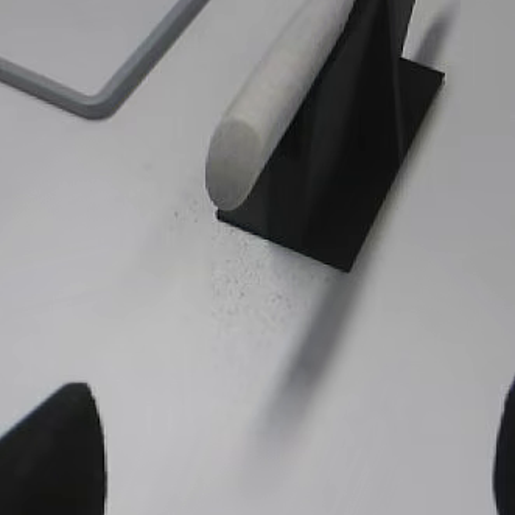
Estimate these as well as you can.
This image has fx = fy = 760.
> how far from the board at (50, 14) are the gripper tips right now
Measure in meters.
~0.423 metres
